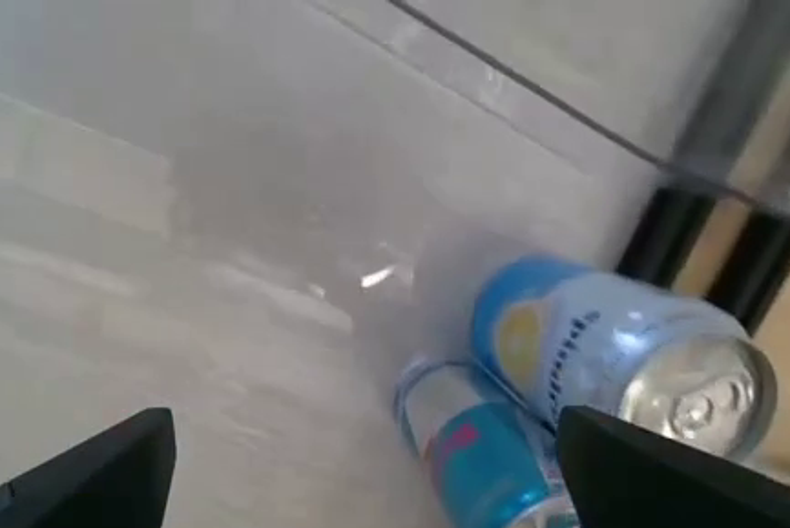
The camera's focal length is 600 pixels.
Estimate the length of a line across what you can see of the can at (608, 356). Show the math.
True size ≈ 12.2 cm
Endpoints: (473, 317), (774, 405)
Size in pixels = sqrt((774 - 473)^2 + (405 - 317)^2) = 314 px
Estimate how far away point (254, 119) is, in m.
0.272
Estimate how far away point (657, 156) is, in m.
0.297
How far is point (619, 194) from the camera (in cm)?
30.2
